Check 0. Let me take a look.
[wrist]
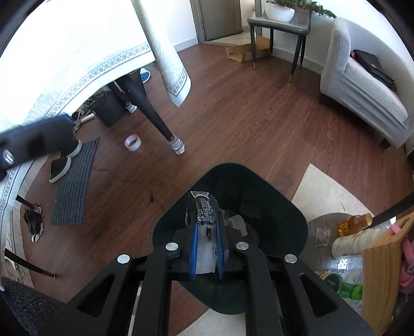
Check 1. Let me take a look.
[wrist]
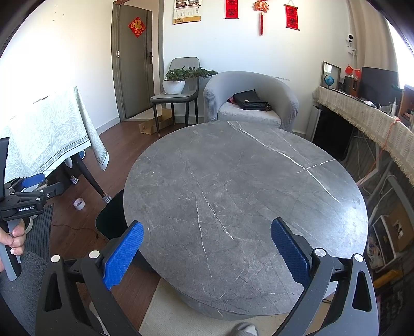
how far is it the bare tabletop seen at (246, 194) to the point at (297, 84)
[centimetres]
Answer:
Approx. 166.9 centimeters.
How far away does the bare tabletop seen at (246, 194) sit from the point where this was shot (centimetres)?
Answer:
Approx. 23.0 centimeters.
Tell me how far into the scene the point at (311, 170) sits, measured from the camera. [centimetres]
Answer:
Approx. 27.7 centimeters.
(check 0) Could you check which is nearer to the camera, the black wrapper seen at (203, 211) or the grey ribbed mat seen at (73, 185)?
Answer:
The black wrapper.
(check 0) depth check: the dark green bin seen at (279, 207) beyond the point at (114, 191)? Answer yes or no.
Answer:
No.
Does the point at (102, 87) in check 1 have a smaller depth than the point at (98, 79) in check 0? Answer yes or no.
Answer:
No.
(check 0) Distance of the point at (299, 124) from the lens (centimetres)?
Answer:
Approx. 67.8 centimeters.
